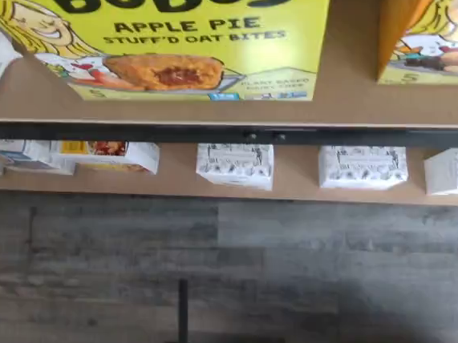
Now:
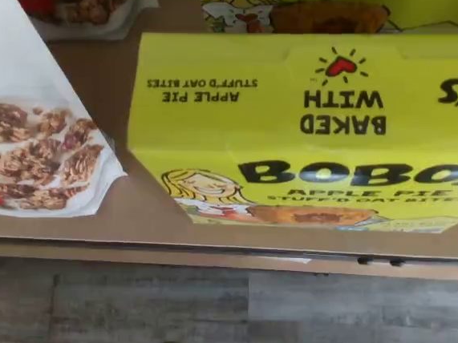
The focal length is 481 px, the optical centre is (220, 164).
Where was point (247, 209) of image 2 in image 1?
[105, 65]
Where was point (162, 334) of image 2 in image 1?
[136, 261]
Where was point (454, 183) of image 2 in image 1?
[248, 2]
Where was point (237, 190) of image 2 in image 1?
[69, 29]
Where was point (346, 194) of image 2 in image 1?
[167, 28]
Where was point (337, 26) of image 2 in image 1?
out of view
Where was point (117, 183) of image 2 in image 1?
[13, 64]
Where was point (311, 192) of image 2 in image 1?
[135, 27]
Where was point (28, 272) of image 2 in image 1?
[7, 205]
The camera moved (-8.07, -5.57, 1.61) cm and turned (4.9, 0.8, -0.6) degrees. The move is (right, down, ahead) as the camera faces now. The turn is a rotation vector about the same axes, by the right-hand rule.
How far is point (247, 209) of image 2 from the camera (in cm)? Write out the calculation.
In image 1: (105, 65)
Lens distortion: small
Corrected for the turn = (105, 65) rotated by (-4.9, -0.8, 0.6) degrees = (100, 106)
Shift in x = 100 - 247 = -147 px
Pixels from centre = 100 - 220 = -120 px
Depth = (focal length · move right - pixels from centre · move ahead) / shift = (481 · (-8.07) - (-120) · 1.61) / (-147) = (-3881.67 - (-193.2)) / (-147) = -3688.47 / (-147) = 25.1 cm
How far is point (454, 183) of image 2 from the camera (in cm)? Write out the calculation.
In image 1: (248, 2)
Lens distortion: small
Corrected for the turn = (248, 2) rotated by (-4.9, -0.8, 0.6) degrees = (242, 47)
Shift in x = 242 - 454 = -212 px
Pixels from centre = 242 - 220 = 22 px
Depth = (focal length · move right - pixels from centre · move ahead) / shift = (481 · (-8.07) - 22 · 1.61) / (-212) = (-3881.67 - 35.42) / (-212) = -3917.09 / (-212) = 18.5 cm
